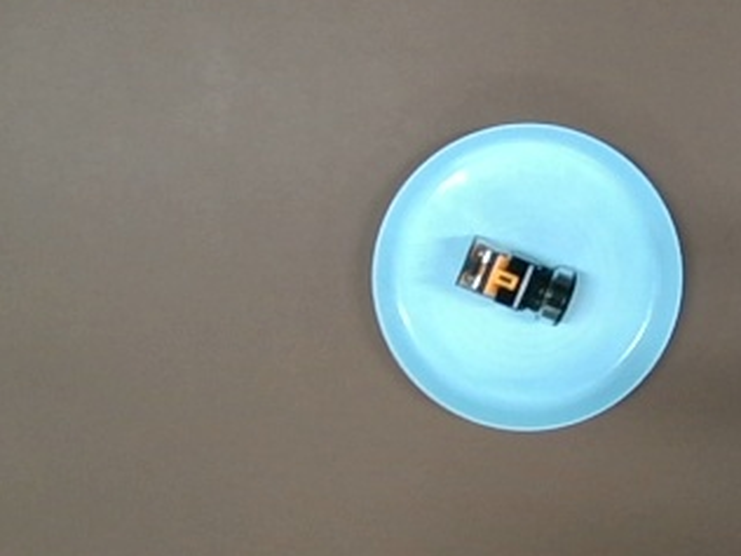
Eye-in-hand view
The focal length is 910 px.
**Question:** What's the light-blue plate's width? Give it in centimetres.
**Answer:** 18.6

